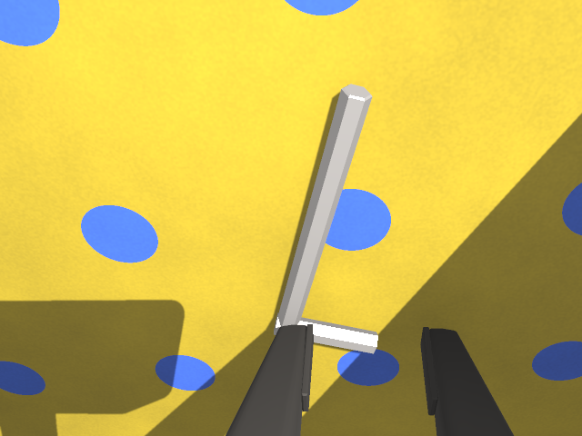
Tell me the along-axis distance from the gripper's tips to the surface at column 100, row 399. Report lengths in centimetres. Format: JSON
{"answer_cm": 0.7}
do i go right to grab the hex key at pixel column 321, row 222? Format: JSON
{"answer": false}
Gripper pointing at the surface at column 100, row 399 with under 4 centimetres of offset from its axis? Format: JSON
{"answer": false}
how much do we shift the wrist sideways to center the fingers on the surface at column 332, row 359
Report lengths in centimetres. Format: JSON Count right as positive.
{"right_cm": -0.9}
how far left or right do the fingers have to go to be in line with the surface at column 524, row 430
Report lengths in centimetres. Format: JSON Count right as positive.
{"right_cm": 5.0}
